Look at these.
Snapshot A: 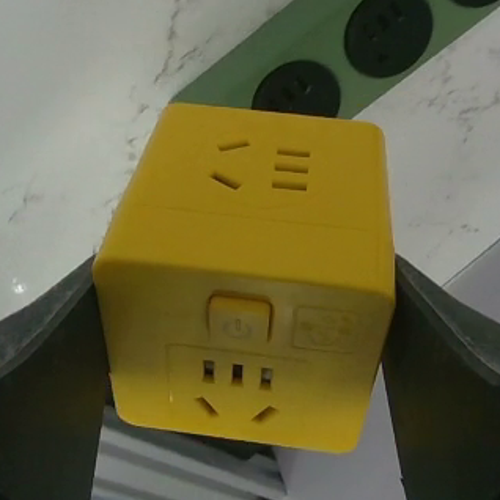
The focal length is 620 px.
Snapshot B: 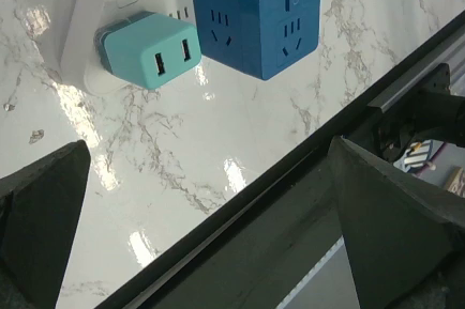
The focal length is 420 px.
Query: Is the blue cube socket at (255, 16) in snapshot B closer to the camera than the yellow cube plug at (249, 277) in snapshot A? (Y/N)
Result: N
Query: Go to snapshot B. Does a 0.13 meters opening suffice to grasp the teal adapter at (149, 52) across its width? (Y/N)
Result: Y
